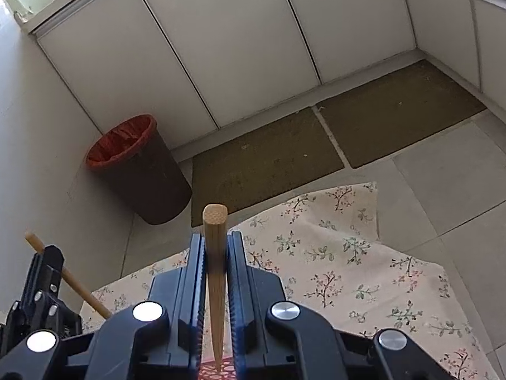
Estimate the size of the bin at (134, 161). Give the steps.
Actual size ≈ 36.7 cm
Opposite edges: (113, 128), (162, 222)
Size in pixels = √((162 - 113)² + (222 - 128)²) = 106 px
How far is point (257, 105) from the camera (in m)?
1.211
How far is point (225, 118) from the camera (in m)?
1.238
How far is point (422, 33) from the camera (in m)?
0.968
